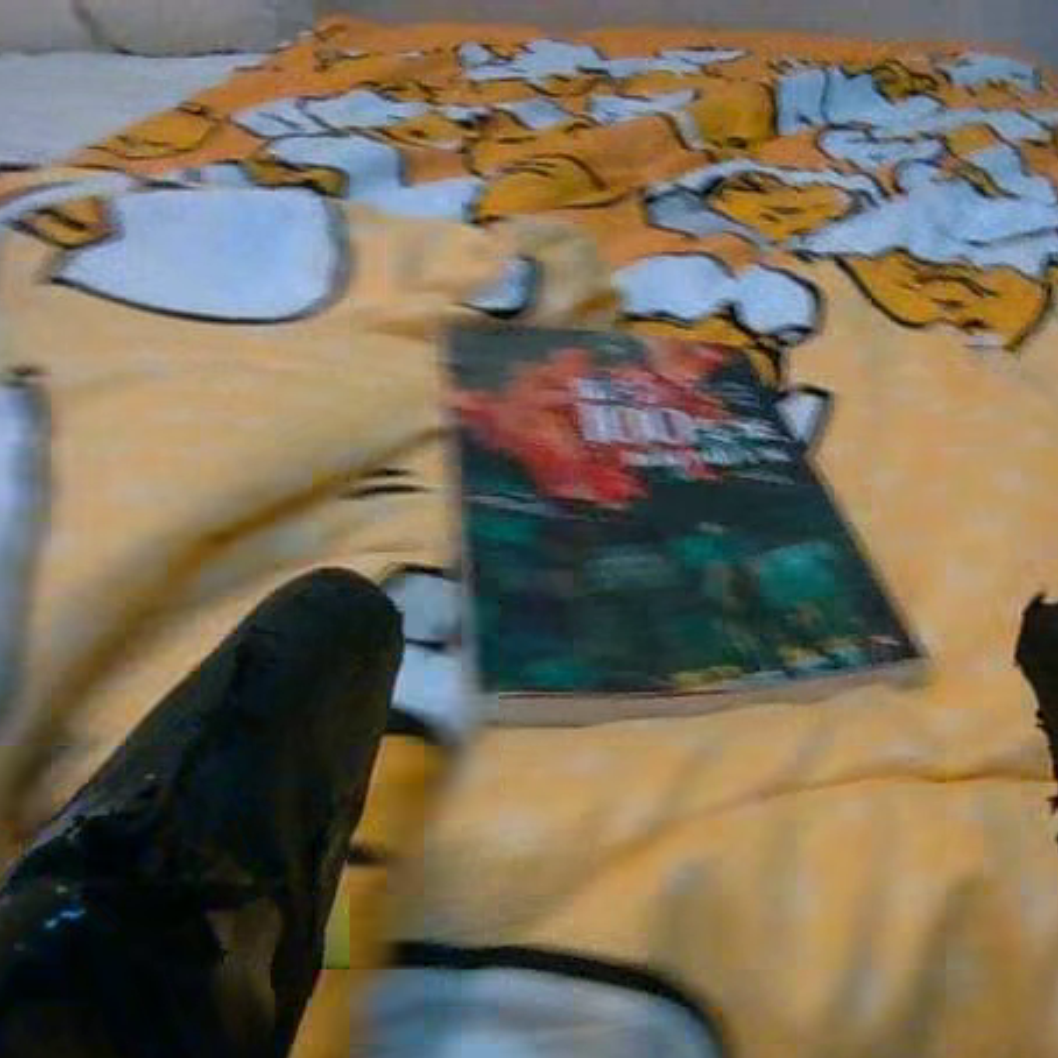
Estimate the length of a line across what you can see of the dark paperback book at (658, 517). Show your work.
True size ≈ 13.0 cm
Edges: (459, 528), (838, 508)
Size in pixels = √((838 - 459)² + (528 - 508)²) = 380 px
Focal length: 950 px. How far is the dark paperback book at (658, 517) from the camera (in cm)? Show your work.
Distance from the camera = focal length · true size / size in pixels = 950 · 13.0 / 380 = 32.5 cm
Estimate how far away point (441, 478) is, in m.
0.307
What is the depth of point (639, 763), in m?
0.233
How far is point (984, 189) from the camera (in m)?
0.641
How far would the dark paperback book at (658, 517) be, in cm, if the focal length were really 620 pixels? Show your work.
Distance from the camera = focal length · true size / size in pixels = 620 · 13.0 / 380 = 21.2 cm
